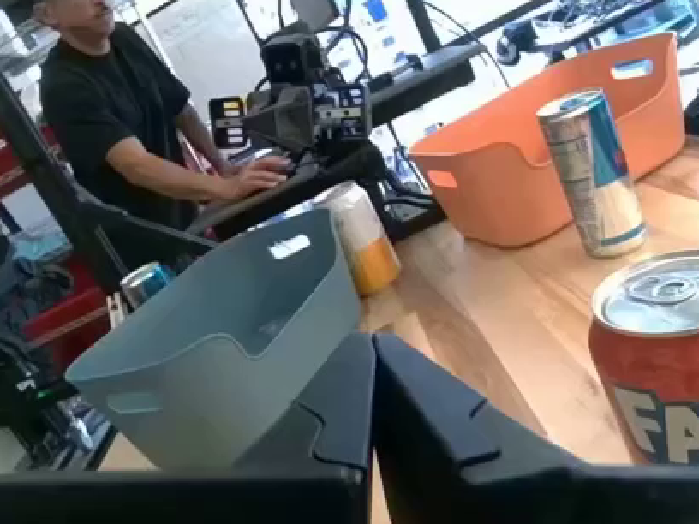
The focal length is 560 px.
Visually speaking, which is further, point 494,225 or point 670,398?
point 494,225

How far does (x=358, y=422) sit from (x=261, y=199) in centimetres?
69.8

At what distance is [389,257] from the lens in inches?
25.05

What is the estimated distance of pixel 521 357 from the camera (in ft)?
1.349

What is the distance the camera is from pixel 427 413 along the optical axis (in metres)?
0.071

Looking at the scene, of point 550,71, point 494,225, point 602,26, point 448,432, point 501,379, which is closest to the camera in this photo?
point 448,432

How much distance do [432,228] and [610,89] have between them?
0.893ft

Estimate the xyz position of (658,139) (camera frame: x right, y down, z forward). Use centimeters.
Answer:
(31.7, -12.6, 58.1)

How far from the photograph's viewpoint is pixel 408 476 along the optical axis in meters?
0.077

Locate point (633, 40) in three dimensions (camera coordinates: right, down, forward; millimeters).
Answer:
(323, -254, 644)

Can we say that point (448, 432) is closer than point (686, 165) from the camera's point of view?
Yes

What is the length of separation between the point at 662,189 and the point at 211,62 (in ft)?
8.677

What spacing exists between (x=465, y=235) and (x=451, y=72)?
0.690m

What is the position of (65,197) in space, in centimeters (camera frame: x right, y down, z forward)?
(-37.1, -8.4, 70.5)

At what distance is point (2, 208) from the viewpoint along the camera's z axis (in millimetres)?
2344

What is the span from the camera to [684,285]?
0.654 feet

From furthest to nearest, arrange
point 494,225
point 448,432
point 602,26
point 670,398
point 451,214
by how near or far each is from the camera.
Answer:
point 602,26
point 451,214
point 494,225
point 670,398
point 448,432

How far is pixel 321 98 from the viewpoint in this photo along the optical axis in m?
0.581

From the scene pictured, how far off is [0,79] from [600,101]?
0.660 metres

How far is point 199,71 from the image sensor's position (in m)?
2.811

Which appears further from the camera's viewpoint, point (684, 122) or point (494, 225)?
point (684, 122)

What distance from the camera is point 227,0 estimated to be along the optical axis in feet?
8.942

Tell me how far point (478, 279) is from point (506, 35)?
277.6 cm
